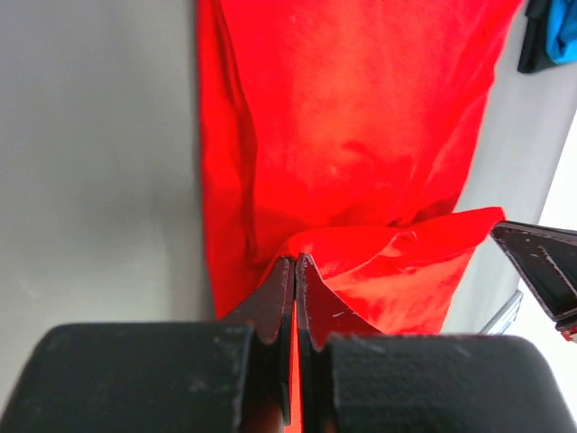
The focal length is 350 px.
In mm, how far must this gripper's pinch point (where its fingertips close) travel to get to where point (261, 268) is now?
42

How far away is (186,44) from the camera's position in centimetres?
13.2

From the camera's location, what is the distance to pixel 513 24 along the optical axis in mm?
297

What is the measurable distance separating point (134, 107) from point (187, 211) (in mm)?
49

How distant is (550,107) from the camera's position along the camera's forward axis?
1.461 ft

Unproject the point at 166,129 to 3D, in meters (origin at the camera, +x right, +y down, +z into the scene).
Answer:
(-0.050, -0.035, 0.138)

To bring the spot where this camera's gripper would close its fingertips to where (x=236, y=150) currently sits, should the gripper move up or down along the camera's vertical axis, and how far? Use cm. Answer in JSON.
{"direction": "up", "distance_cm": 4.9}

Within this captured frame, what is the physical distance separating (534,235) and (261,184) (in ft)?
0.746

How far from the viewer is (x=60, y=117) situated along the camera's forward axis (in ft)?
0.376

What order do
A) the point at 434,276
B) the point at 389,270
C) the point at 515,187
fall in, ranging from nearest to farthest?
1. the point at 389,270
2. the point at 434,276
3. the point at 515,187

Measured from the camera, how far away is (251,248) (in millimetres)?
178

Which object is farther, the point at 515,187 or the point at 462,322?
the point at 462,322

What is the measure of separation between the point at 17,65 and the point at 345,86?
0.454ft

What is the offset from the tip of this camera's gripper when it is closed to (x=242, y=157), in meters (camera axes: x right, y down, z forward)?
(-0.024, -0.046, 0.010)

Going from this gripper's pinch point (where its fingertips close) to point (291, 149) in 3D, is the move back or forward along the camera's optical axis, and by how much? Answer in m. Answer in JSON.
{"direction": "forward", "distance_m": 0.024}

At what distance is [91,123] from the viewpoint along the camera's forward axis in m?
0.121

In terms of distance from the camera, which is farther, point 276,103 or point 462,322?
point 462,322

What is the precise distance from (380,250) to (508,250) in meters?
0.138

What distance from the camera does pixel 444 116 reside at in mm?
259

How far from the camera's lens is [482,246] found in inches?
18.09

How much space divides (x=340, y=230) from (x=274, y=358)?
0.530 ft

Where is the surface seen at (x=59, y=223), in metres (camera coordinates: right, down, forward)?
(-0.084, 0.002, 0.125)

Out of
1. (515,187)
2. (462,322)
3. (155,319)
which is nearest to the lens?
(155,319)

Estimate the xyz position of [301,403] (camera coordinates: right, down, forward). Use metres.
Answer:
(0.002, 0.035, 0.065)

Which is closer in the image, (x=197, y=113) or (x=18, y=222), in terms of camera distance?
(x=18, y=222)

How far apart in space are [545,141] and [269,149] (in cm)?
48.8

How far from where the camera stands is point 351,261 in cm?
20.0
